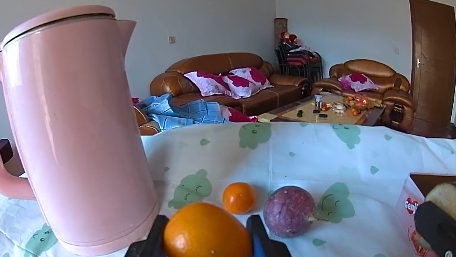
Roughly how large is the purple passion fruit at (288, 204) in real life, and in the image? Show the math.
Physical size ≈ 4.9 cm
Edge pixels: (288, 185), (289, 238)
Apparent size = √((289 − 288)² + (238 − 185)²) = 53 px
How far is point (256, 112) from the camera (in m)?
2.37
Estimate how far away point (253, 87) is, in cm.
264.3
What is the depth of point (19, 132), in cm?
16.9
